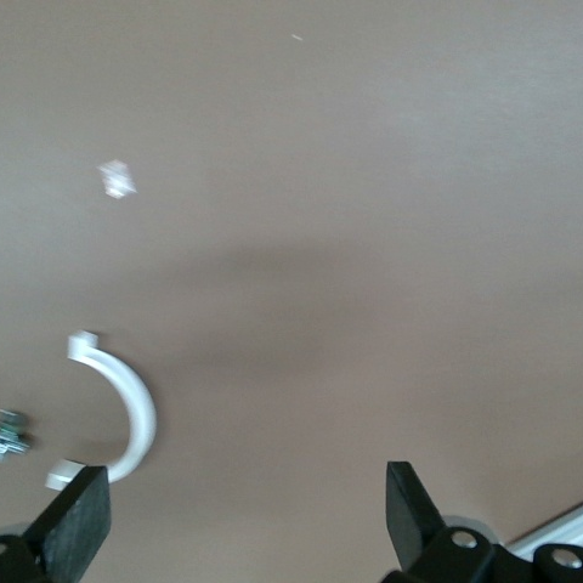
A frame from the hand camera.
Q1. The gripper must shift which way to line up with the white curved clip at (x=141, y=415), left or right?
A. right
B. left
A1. B.

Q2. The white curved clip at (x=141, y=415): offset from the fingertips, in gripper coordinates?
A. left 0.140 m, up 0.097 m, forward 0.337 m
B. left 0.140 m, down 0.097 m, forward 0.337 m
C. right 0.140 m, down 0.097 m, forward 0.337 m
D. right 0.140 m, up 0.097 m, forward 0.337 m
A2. B.

